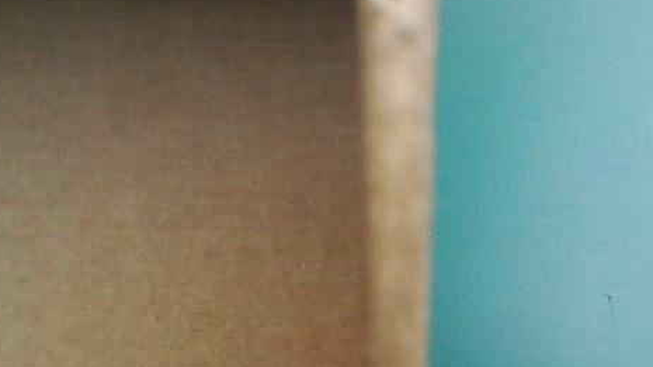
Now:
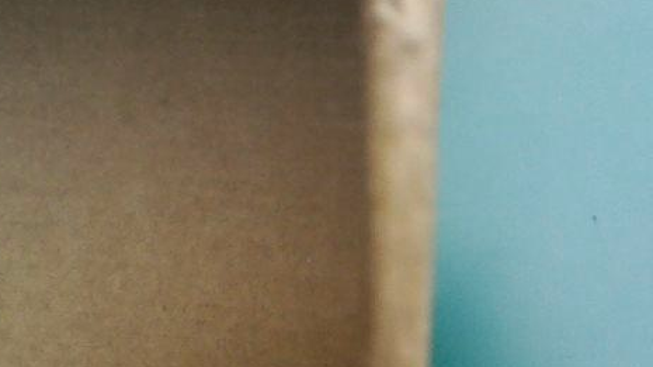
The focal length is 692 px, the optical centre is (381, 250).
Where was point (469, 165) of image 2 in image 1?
[505, 240]
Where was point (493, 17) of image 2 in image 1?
[540, 124]
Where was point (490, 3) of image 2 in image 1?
[539, 113]
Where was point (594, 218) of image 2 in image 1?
[604, 294]
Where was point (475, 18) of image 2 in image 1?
[525, 124]
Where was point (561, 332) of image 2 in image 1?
out of view
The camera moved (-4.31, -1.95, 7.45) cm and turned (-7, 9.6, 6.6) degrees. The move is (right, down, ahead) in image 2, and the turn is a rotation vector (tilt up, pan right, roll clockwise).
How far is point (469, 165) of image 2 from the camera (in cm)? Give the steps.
Match in image 1: (505, 240)
Lens distortion: small
Without the rotation = (505, 240) rotated by (7, -9.6, -6.6) degrees = (382, 148)
Parallax in x = 382 - 469 = -87 px
Pixels from centre = 382 - 381 = 1 px
Depth = (focal length * move right - pixels from centre * move ahead) / parallax = (692 * (-4.31) - 1 * 7.45) / (-87) = (-2982.52 - 7.45) / (-87) = -2989.97 / (-87) = 34.4 cm
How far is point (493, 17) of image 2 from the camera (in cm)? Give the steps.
Match in image 1: (540, 124)
Lens distortion: small
Without the rotation = (540, 124) rotated by (7, -9.6, -6.6) degrees = (404, 27)
Parallax in x = 404 - 493 = -89 px
Pixels from centre = 404 - 381 = 23 px
Depth = (focal length * move right - pixels from centre * move ahead) / parallax = (692 * (-4.31) - 23 * 7.45) / (-89) = (-2982.52 - 171.35) / (-89) = -3153.87 / (-89) = 35.4 cm
